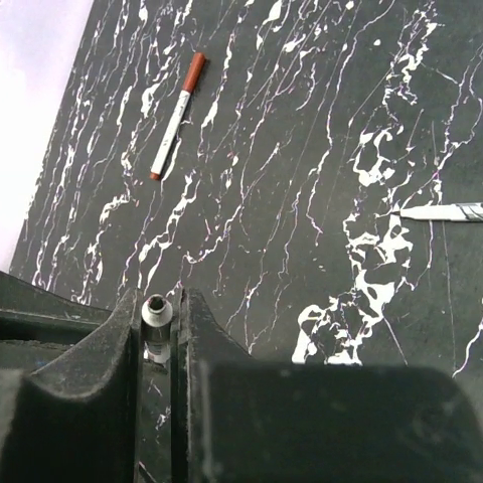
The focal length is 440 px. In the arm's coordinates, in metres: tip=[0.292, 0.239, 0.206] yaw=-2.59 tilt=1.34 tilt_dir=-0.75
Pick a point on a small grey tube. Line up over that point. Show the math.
Small grey tube: at (155, 311)
Spot straight below the gripper: (394, 340)
Gap right in the image ≈ 0.011 m, ignoring height (the point only appears left of the landing spot because of the viewpoint)
Gap up in the image ≈ -0.008 m, ignoring height (the point only appears above the landing spot because of the viewpoint)
Image right, in the arm's axes = (cos(yaw), sin(yaw)) = (cos(-2.59), sin(-2.59)) = (-0.852, -0.524)
Image up, in the arm's axes = (-sin(yaw), cos(yaw)) = (0.524, -0.852)
Move = gap right · image right + gap up · image up = 0.011 · (-0.852, -0.524) + (-0.008) · (0.524, -0.852) = (-0.014, 0.001) m
New position = tip + move = (0.292, 0.239) + (-0.014, 0.001) = (0.278, 0.240) m
Length of the move = √((-0.014)² + 0.001²) = 0.014 m
Lined up already (within 0.02 m)? 0.014 < 0.02, so yes
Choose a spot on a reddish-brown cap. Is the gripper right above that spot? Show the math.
Reddish-brown cap: at (194, 68)
Spot straight below the gripper: (394, 340)
Gap right in the image ≈ -0.152 m
Gap up in the image ≈ 0.295 m
Image right, in the arm's axes = (cos(yaw), sin(yaw)) = (cos(-2.59), sin(-2.59)) = (-0.852, -0.524)
Image up, in the arm's axes = (-sin(yaw), cos(yaw)) = (0.524, -0.852)
Move = gap right · image right + gap up · image up = -0.152 · (-0.852, -0.524) + 0.295 · (0.524, -0.852) = (0.284, -0.172) m
New position = tip + move = (0.292, 0.239) + (0.284, -0.172) = (0.576, 0.067) m
Length of the move = √(0.284² + (-0.172)²) = 0.332 m
Lined up (within 0.02 m)? 0.332 ≥ 0.02, so no
